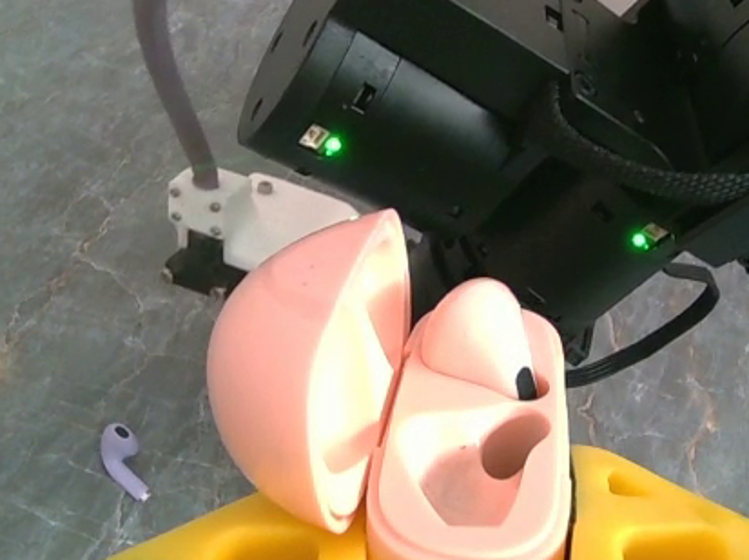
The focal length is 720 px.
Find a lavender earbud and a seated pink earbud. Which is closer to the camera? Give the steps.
Lavender earbud: at (116, 444), depth: about 28.2 cm
Seated pink earbud: at (472, 337), depth: about 8.5 cm
Compare the depths: 8.5 < 28.2
Closer to the camera: seated pink earbud
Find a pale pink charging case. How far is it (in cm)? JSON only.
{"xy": [343, 408], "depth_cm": 7.1}
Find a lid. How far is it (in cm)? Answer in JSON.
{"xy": [311, 332], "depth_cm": 6.7}
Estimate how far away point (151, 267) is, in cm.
34.8
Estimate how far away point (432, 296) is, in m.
0.219
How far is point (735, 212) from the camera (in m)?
0.154
